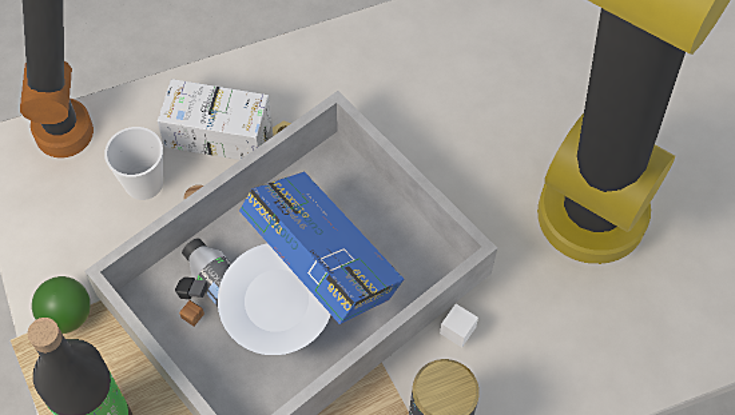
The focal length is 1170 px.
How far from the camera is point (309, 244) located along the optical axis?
1.355 metres

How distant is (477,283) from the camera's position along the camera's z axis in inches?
58.03

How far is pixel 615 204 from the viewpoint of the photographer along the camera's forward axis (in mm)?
1373

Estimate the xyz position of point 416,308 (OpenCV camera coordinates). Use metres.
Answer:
(0.057, 0.120, 1.381)

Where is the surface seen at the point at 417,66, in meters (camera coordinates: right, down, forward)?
(0.070, -0.198, 1.633)

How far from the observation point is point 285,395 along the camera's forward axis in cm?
140.4

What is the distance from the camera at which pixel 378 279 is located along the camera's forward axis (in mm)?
1370

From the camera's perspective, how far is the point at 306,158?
5.114 feet

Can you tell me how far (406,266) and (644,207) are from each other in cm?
30.0

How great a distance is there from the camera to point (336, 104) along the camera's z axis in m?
1.518

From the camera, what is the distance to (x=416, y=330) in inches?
56.38

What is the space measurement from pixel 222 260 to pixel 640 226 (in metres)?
0.525

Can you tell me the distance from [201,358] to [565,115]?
0.591 metres

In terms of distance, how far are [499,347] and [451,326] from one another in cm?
7.0

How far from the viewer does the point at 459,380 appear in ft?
4.276

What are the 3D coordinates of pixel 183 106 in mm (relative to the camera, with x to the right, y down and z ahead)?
(-240, -133, 1520)
